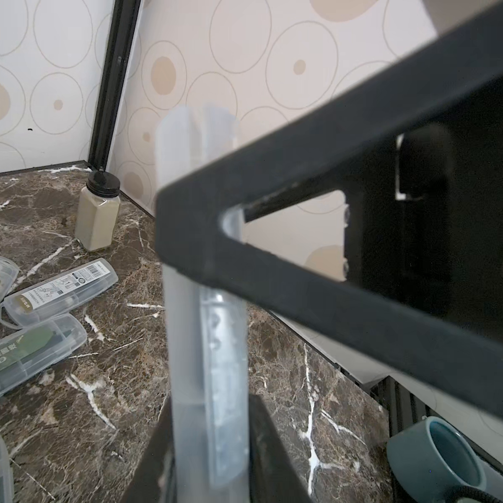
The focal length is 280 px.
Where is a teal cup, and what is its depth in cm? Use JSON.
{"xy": [434, 462], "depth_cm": 32.6}
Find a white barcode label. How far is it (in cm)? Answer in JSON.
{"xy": [94, 271], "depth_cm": 37.4}
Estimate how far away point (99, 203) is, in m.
0.375
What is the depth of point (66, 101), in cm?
51.8
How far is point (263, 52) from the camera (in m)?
0.430
